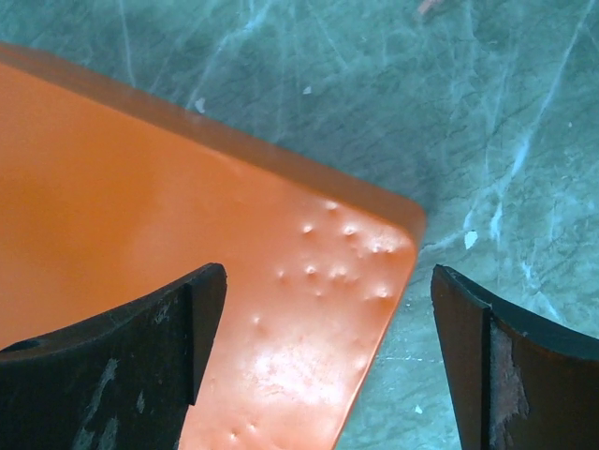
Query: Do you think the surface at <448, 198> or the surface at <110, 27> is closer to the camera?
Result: the surface at <448, 198>
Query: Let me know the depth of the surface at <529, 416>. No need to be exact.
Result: 7 cm
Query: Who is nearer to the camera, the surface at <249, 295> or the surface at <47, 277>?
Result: the surface at <249, 295>
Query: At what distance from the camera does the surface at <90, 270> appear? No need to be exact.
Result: 25 cm
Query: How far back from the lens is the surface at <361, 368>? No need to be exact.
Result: 20 cm
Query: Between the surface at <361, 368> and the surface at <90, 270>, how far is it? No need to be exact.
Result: 17 cm
